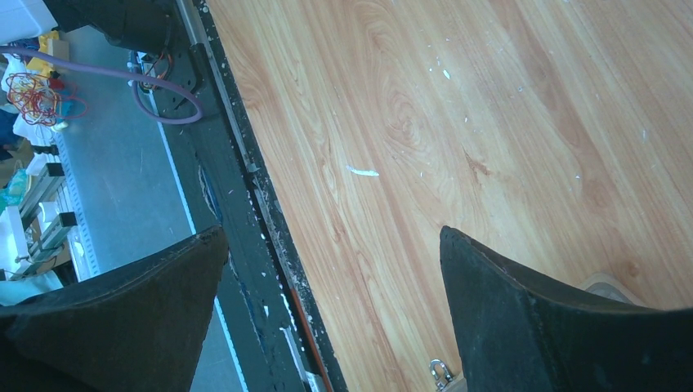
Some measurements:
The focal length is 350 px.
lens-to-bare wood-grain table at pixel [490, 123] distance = 25.1 cm
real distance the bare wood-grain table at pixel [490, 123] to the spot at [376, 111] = 9.5 cm
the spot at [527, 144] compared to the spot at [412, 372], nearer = the spot at [527, 144]
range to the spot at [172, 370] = 10.3 cm
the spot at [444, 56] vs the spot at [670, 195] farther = the spot at [444, 56]
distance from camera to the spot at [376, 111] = 30.3 cm
